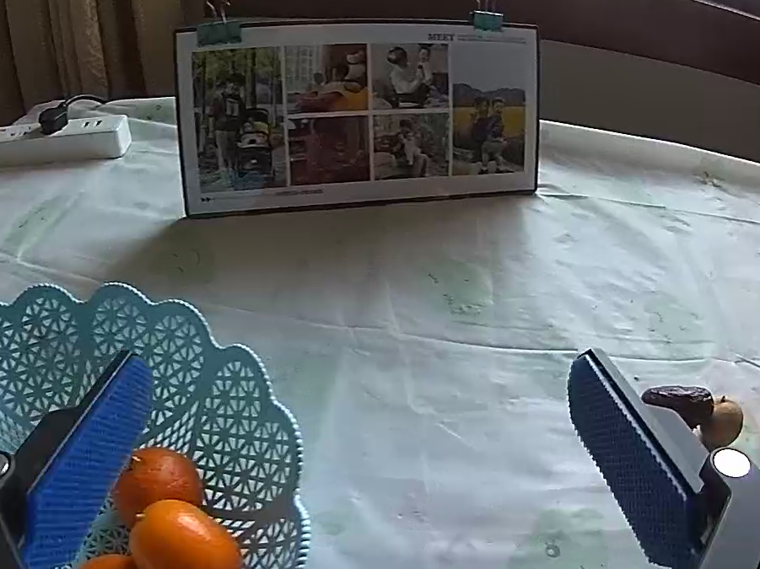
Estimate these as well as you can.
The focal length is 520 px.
Is the photo board located at column 363, row 119 small enough across to fit a 20 cm opening? Answer in JSON.
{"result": true}
What distance separates the blue basket located at column 25, row 334 from the camera, in cm? Answer in JSON.
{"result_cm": 22.2}
